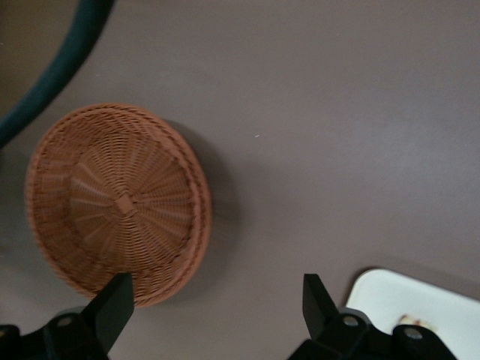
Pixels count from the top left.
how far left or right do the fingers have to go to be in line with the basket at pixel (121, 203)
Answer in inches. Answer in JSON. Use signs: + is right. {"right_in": -6.8}
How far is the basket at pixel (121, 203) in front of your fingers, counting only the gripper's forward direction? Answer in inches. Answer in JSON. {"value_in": 11.1}
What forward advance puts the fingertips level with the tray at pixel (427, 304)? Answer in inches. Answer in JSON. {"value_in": 7.8}
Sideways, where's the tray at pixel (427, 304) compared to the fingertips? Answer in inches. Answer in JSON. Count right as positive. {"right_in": 10.2}
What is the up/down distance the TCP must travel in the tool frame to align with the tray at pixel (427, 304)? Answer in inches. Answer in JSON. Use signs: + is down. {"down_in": 5.6}
